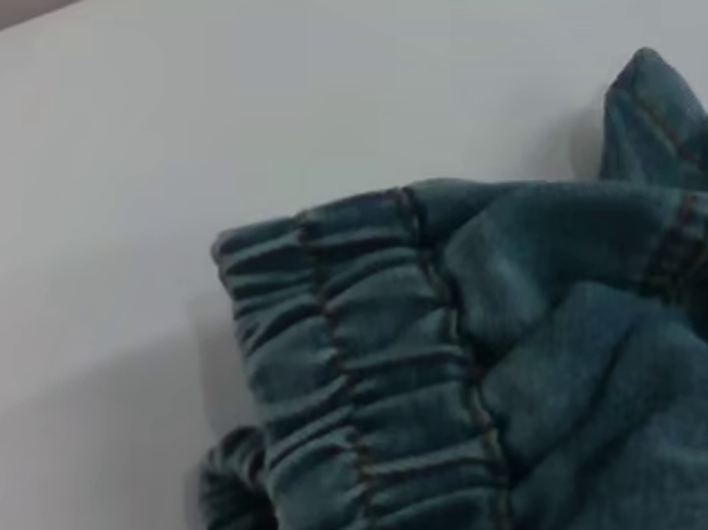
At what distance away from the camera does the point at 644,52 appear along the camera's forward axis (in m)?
0.35

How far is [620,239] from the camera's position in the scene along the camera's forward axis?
0.849 ft

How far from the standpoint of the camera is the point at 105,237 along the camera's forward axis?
336mm

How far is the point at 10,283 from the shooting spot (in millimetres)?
326

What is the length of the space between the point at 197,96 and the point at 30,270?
2.80 inches

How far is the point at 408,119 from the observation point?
1.204ft

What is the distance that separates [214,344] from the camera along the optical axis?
32.0 cm

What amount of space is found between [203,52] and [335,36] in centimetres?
3.8

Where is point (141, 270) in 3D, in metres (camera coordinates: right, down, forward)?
(-0.052, 0.001, 0.331)

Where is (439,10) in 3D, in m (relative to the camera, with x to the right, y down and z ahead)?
(0.025, -0.075, 0.394)

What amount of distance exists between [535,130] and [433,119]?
0.03 m

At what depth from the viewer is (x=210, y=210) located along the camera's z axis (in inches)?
13.53

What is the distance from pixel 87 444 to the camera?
0.989 ft

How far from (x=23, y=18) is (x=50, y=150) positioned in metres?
0.08

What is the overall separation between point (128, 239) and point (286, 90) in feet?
0.22

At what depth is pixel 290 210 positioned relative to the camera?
0.34 metres

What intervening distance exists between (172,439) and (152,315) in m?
0.03

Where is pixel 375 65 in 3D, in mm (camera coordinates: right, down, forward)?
(6, -56, 379)
